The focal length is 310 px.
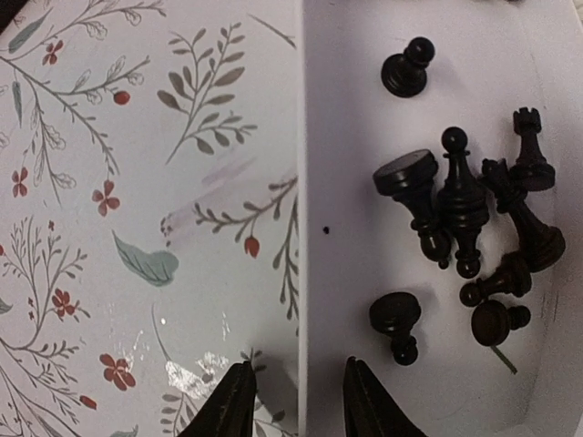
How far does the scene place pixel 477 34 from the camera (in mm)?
91

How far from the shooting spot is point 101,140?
99mm

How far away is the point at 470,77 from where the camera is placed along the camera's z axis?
0.091m

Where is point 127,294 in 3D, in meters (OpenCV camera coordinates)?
(-0.059, 0.028, 0.099)

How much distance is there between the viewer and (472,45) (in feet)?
0.300

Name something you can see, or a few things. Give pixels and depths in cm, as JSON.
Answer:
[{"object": "lone pawn", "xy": [407, 71], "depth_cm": 8.7}, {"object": "white tray", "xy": [364, 300], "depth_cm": 9.4}]

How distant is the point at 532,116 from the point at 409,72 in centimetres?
4.7

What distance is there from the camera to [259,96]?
9.7cm

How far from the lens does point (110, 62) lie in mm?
100

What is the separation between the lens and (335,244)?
0.094m

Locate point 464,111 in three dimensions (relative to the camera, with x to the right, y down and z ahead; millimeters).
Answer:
(58, -36, 91)

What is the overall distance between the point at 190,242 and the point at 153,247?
1.4cm

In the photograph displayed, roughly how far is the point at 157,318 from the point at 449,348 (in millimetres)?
103

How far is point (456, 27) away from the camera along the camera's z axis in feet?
0.301

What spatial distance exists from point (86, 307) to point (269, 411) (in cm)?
8.0
